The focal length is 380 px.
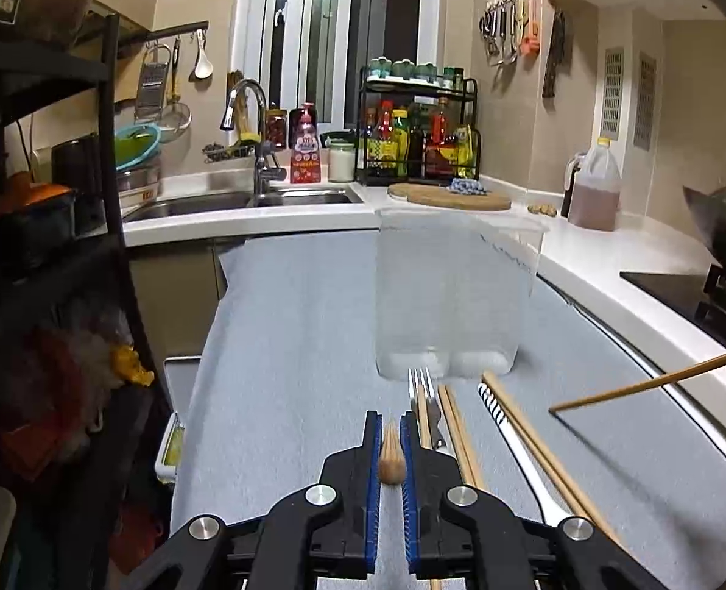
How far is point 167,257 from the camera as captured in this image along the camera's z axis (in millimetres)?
763

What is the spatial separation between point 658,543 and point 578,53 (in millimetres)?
1160

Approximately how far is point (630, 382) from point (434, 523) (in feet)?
1.277

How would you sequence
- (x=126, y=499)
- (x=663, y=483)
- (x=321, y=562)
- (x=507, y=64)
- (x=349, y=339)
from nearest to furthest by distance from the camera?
(x=321, y=562), (x=663, y=483), (x=349, y=339), (x=126, y=499), (x=507, y=64)

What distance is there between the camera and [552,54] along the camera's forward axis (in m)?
0.776

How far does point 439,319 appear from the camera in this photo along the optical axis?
1.097 feet

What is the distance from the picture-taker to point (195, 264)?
78.1 centimetres

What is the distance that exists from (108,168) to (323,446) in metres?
0.728

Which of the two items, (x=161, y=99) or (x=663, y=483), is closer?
(x=663, y=483)

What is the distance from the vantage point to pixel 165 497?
0.734 metres

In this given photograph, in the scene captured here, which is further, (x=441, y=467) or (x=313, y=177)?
(x=313, y=177)

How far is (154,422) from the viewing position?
77.4 cm

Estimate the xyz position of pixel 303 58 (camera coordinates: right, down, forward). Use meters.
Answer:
(-0.244, -0.907, 1.211)

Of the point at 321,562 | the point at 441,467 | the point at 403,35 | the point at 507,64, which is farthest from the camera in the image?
the point at 403,35

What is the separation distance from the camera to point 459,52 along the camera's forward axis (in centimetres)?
117.4

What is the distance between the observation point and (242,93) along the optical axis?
105.5 cm

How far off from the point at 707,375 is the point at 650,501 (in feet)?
0.558

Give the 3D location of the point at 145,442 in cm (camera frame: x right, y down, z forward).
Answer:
(-50.5, 32.2, 70.2)

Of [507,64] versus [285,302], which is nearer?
[285,302]

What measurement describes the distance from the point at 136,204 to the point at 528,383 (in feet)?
3.950

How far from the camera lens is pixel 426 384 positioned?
0.340 metres

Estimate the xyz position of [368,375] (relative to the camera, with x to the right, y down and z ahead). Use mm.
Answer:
(5, 78, 355)

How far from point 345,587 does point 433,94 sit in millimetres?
1334
